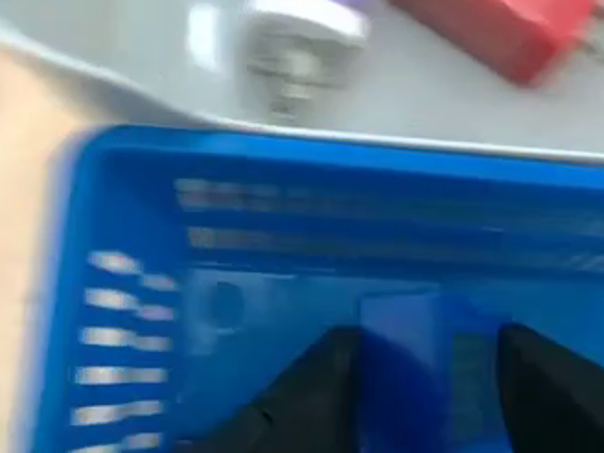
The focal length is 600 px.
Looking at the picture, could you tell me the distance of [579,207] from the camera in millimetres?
116

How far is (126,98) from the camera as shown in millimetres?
98

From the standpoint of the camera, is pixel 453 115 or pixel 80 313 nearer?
pixel 80 313

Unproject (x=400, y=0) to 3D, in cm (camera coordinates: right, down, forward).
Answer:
(2.9, -6.6, 17.4)

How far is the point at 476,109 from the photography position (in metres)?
0.17

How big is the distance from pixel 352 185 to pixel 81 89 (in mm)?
48

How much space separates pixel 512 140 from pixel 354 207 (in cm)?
7.5

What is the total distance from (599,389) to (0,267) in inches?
5.43

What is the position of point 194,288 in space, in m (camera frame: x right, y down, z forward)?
(-0.026, 0.015, 0.152)

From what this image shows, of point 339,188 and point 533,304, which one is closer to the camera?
point 339,188

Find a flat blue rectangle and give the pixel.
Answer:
[407, 391]

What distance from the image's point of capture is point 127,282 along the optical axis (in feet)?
0.39

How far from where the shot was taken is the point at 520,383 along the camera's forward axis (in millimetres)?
88

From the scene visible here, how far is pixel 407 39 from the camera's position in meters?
0.18

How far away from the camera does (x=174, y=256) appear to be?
140mm

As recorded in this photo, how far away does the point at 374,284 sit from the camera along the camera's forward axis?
0.513 feet

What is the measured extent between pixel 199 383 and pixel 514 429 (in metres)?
0.08
